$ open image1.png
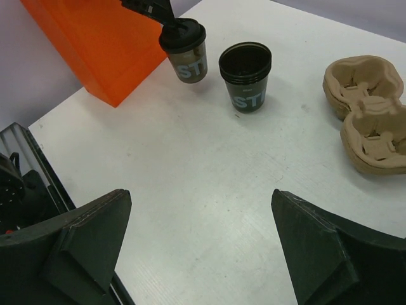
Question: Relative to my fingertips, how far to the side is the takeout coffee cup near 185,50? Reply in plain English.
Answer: The off-center distance of the takeout coffee cup near 185,50 from the gripper centerline is 1.0 in to the left.

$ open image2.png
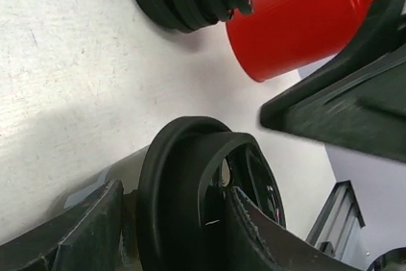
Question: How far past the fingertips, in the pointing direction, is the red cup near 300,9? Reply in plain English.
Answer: Looking down the gripper's axis, the fingertips are behind the red cup near 300,9 by 11.3 in.

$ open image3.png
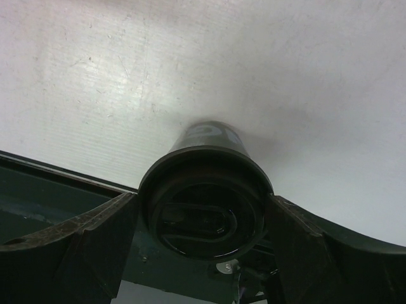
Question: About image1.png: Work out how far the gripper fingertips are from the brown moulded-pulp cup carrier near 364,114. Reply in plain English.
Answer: The brown moulded-pulp cup carrier near 364,114 sits 13.6 in from the gripper's fingertips.

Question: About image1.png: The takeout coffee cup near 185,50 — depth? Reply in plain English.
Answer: Along the camera's viewing axis, the takeout coffee cup near 185,50 is 17.5 in out.

